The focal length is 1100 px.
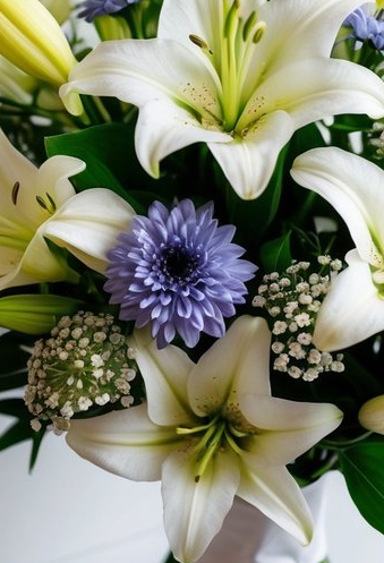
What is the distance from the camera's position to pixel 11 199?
64 cm

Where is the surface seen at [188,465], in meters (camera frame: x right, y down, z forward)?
(0.00, 0.10, 0.62)

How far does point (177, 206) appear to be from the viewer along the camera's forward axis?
590 mm

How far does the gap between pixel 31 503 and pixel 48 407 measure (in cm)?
45

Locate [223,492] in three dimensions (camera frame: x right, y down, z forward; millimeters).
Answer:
(18, 113, 616)

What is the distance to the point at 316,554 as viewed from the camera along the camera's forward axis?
781 millimetres

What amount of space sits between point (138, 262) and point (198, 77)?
0.40 ft

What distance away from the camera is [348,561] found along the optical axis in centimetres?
106

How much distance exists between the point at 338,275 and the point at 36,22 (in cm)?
24

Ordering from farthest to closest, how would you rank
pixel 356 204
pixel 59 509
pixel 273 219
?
pixel 59 509, pixel 273 219, pixel 356 204

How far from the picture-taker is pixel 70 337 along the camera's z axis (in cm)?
61

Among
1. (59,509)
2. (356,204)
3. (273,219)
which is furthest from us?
(59,509)

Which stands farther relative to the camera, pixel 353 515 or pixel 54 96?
pixel 353 515

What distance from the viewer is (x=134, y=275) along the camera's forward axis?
567 mm

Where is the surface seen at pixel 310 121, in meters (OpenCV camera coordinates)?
(0.06, -0.09, 0.59)

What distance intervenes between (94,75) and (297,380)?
217 mm

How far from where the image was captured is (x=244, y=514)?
74 cm

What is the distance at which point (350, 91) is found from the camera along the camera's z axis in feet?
1.88

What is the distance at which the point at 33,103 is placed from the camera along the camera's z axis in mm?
746

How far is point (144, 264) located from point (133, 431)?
0.34 ft

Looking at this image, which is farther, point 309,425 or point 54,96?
point 54,96

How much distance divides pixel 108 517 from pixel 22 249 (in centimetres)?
50

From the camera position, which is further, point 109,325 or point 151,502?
point 151,502
